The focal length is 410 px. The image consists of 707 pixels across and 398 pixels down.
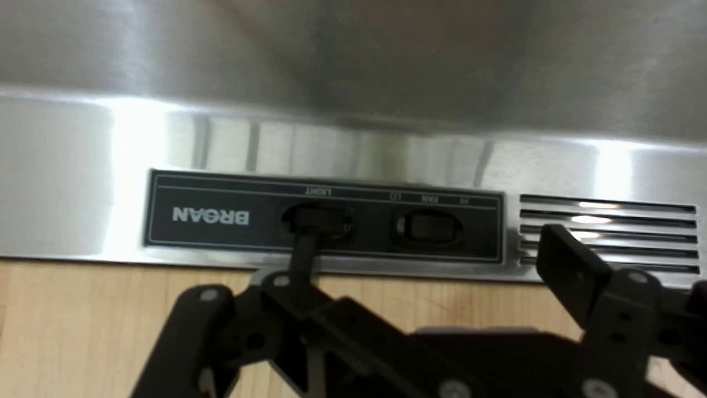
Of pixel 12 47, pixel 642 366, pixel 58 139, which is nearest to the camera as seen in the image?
pixel 642 366

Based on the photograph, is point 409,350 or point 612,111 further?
point 612,111

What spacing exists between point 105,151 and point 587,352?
171 millimetres

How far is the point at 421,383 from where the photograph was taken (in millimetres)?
71

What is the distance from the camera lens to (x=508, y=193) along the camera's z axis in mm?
171

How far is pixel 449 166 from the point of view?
0.170m

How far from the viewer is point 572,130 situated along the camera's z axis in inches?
6.76

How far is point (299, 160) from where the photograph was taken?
0.165 metres

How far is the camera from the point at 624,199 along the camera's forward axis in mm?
176

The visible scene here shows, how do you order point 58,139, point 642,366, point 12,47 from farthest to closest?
point 58,139
point 12,47
point 642,366

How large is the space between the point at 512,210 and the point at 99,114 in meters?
0.171

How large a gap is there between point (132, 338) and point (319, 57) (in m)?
0.127

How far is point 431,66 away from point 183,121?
0.324 ft

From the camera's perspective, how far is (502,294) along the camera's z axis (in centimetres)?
17.1

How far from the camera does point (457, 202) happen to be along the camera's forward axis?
0.169 meters

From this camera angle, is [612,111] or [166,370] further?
[612,111]

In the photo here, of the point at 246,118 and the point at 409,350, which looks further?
the point at 246,118

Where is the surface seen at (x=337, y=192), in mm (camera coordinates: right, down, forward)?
(-8, -3, 165)

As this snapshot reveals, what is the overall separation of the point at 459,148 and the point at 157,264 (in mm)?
131

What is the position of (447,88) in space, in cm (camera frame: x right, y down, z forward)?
(3.4, -4.1, 14.9)

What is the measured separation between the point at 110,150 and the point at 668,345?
7.83 inches

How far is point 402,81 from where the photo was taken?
147 millimetres

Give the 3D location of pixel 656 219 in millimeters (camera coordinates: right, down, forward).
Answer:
(131, 8, 176)
